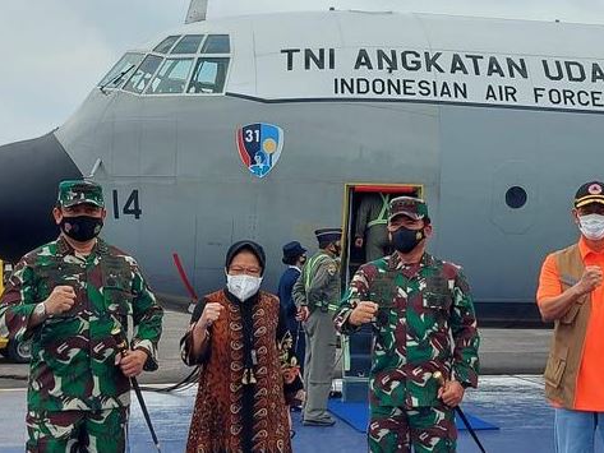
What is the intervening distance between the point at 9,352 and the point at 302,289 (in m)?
8.74

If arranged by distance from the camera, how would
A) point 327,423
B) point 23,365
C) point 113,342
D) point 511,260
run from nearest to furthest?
1. point 113,342
2. point 327,423
3. point 511,260
4. point 23,365

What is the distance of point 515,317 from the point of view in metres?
10.7

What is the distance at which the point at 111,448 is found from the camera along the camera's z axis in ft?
15.4

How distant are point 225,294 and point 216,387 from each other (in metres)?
0.48

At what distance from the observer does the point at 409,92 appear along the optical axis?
9.99 meters

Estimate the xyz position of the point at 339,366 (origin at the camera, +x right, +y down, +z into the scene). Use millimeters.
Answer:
(513, 1944, 13631)

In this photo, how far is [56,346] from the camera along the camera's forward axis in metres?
4.67

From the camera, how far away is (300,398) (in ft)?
17.2

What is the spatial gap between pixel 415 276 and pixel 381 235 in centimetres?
515

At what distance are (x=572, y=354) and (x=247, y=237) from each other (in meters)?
5.42

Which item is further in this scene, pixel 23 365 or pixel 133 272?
pixel 23 365

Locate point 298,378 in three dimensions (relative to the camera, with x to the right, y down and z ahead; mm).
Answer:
(-20, 810, 5258)

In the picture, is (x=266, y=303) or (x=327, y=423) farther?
(x=327, y=423)

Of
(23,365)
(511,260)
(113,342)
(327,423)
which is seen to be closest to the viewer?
(113,342)

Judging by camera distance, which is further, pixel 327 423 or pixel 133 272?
pixel 327 423

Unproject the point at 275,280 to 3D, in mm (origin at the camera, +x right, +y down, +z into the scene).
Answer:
(-279, 558, 10274)

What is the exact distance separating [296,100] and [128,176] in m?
1.84

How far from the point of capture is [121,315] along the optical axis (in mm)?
4839

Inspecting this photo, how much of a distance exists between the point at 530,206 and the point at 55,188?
4.83m

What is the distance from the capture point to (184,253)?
387 inches

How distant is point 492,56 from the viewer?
10341 mm

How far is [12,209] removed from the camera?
31.9 feet
